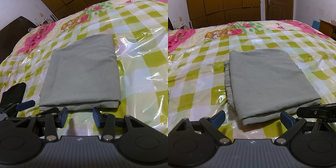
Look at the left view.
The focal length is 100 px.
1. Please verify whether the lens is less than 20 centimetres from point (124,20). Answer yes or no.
no
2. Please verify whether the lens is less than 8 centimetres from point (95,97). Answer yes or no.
no
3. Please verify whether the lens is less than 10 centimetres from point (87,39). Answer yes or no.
no
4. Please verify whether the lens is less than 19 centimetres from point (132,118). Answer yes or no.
yes
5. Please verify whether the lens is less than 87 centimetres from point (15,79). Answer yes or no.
yes
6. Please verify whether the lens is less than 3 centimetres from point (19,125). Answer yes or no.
no
